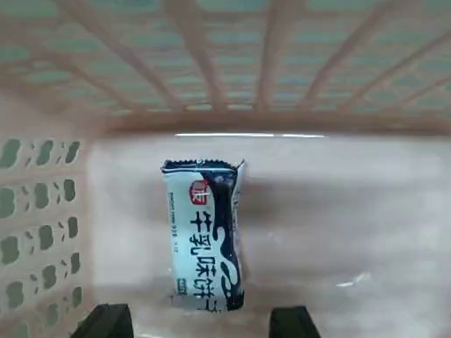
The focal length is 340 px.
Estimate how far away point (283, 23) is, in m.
0.080
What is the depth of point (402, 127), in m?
0.197
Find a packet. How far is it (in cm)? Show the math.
Pixel: (203, 235)
Opposite edges: (202, 160), (203, 309)
Apparent size = √((203 − 202)² + (309 − 160)²) = 149 px
Real size ≈ 8.8 cm
Depth = focal length × real size / apparent size = 340 × 8.8 / 149 = 20.1 cm
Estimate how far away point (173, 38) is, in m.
0.090
